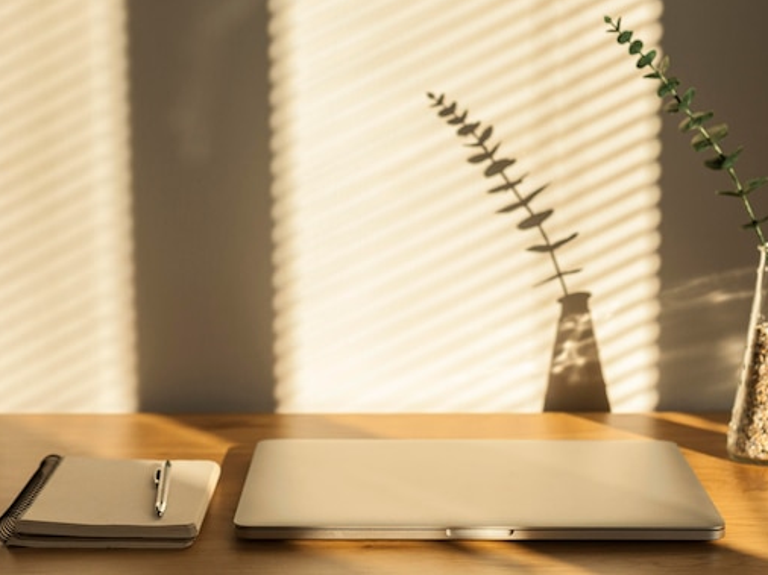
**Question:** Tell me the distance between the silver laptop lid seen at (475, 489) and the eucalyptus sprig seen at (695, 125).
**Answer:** My estimate is 29.9 centimetres.

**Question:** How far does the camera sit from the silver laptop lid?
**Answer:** That's 112.9 centimetres.

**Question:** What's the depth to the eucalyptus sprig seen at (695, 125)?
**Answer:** 120.4 centimetres.

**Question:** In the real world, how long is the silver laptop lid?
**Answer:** I'd guess 30.3 centimetres.

